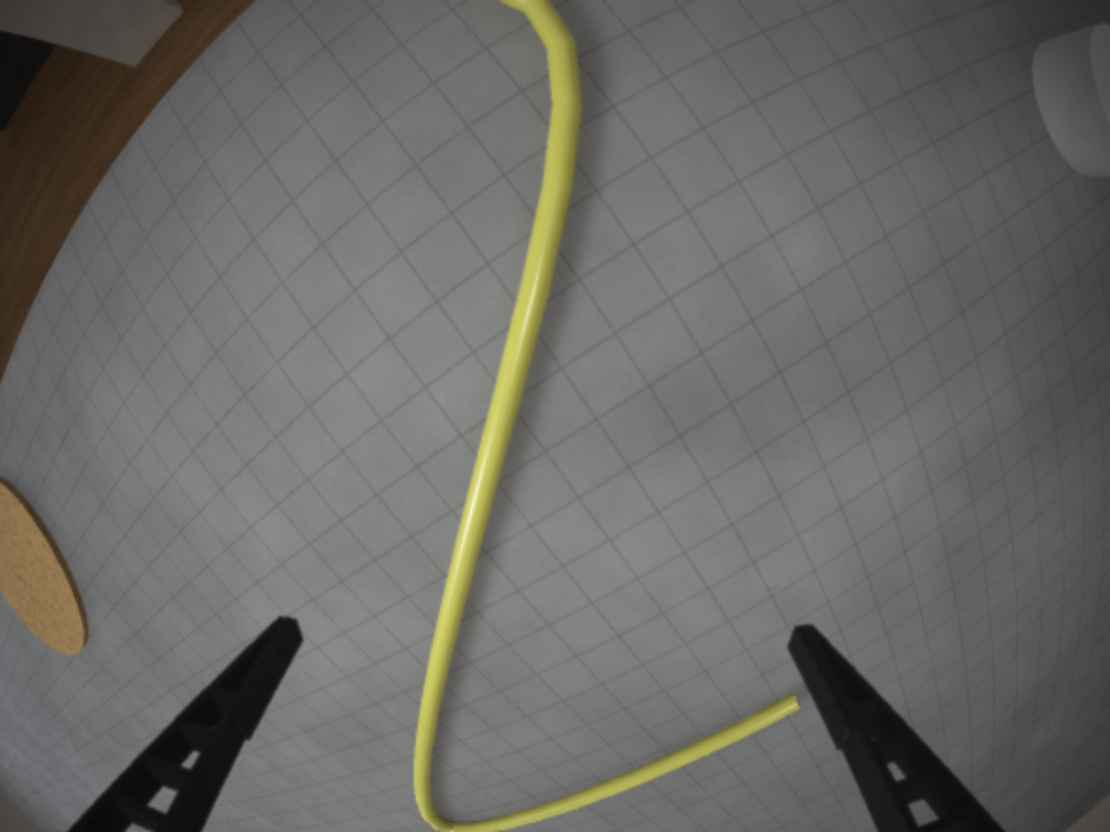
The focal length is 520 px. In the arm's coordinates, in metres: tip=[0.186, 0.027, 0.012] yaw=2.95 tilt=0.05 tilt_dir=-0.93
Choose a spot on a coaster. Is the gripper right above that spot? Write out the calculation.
Coaster: pixel (29, 565)
Spot straight below the gripper: (553, 533)
Offset right in the image ≈ -0.248 m
Offset up in the image ≈ -0.040 m
Image right, in the arm's axes = (cos(yaw), sin(yaw)) = (cos(2.95), sin(2.95)) = (-0.982, 0.190)
Image up, in the arm's axes = (-sin(yaw), cos(yaw)) = (-0.190, -0.982)
Move = offset right × image right + offset up × image up = -0.248 × (-0.982, 0.190) + (-0.040) × (-0.190, -0.982) = (0.251, -0.008) m
Target = tip + move = (0.186, 0.027) + (0.251, -0.008) = (0.437, 0.019) m
Length of the move = √(0.251² + (-0.008)²) = 0.251 m
Lined up (within 0.02 m)? 0.251 ≥ 0.02, so no
